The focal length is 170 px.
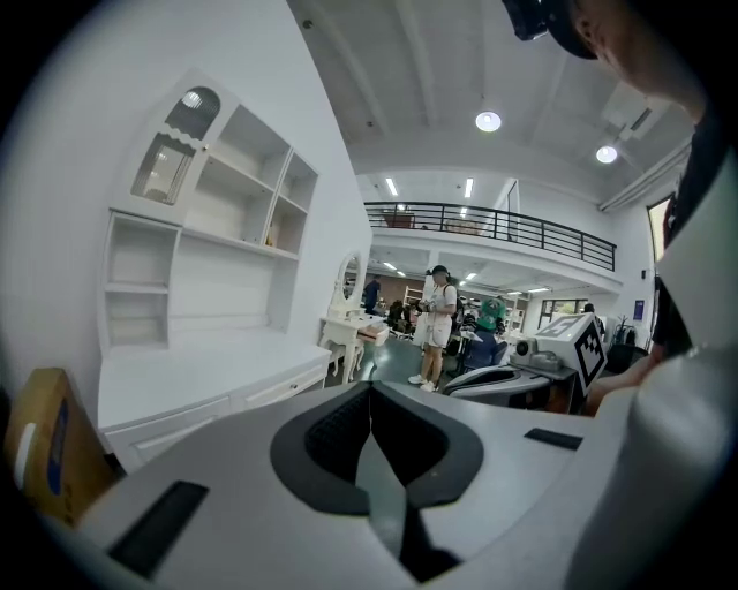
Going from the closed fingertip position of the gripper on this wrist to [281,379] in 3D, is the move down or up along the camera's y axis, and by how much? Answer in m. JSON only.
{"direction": "down", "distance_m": 0.296}

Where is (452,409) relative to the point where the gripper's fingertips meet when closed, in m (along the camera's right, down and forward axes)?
(0.030, -0.003, -0.045)

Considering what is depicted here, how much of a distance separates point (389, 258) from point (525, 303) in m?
4.711

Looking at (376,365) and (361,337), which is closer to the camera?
(361,337)

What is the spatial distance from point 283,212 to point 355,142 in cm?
540.4

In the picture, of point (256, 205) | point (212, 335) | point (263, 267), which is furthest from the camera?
point (263, 267)

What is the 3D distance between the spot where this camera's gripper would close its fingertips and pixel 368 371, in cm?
270.6

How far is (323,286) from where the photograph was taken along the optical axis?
1797 millimetres

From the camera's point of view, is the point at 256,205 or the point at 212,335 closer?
the point at 212,335

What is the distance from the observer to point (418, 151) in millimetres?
4021

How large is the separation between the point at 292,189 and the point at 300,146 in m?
0.365

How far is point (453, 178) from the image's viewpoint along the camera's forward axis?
4.430 m

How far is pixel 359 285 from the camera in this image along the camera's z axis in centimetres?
258.2

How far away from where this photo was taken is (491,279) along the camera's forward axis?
4966 mm

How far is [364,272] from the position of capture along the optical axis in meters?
2.711

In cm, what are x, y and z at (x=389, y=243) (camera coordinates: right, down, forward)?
(57.7, -140.4, 451.1)

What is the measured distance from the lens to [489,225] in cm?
366.9

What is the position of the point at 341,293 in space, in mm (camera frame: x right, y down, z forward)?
(-311, -37, 2101)

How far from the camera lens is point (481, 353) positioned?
247.5 cm

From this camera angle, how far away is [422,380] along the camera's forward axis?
249.4 centimetres

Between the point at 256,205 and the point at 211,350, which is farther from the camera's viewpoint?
the point at 256,205

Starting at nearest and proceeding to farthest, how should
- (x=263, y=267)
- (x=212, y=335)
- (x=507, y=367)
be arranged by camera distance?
(x=507, y=367) → (x=212, y=335) → (x=263, y=267)

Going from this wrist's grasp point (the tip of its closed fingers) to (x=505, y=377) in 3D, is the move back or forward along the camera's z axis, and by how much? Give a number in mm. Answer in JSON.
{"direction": "forward", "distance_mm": 49}

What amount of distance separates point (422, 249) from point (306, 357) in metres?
4.057

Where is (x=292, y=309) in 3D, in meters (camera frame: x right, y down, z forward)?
(-0.507, 0.089, 1.123)

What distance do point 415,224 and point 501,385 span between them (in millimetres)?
4817

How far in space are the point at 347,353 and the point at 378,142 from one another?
5.800 meters
